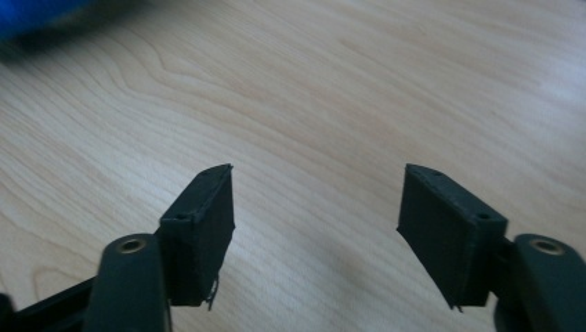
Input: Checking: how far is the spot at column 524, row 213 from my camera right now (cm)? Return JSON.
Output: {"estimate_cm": 15.8}
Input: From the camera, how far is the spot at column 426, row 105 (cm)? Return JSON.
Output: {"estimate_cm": 19.7}
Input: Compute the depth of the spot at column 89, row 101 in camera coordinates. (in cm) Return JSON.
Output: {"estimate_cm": 16.9}
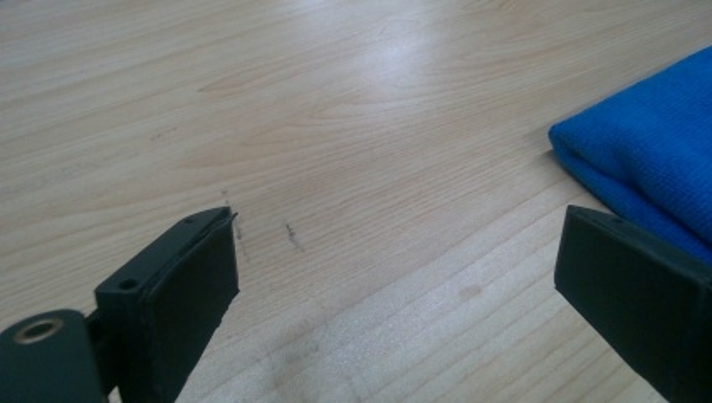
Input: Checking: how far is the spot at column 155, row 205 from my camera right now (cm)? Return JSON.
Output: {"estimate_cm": 17.1}
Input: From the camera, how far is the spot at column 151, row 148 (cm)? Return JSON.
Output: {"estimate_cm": 19.1}
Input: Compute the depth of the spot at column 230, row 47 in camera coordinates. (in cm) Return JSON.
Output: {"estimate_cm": 24.2}
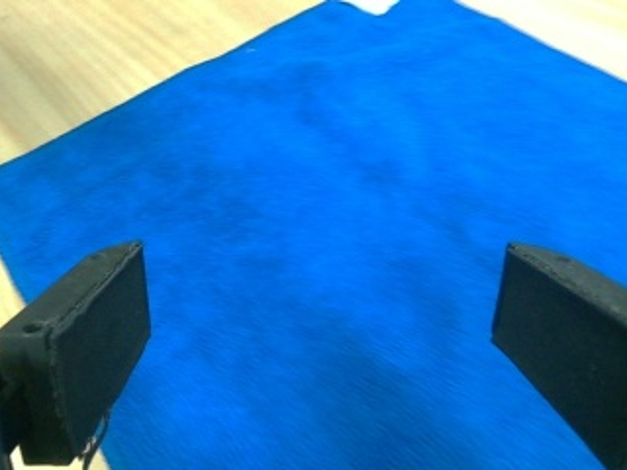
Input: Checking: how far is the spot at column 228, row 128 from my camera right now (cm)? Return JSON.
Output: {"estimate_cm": 21.2}
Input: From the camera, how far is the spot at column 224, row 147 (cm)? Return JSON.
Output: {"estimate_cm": 20.4}
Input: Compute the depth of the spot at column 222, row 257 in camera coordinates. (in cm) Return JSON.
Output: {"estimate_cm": 17.1}
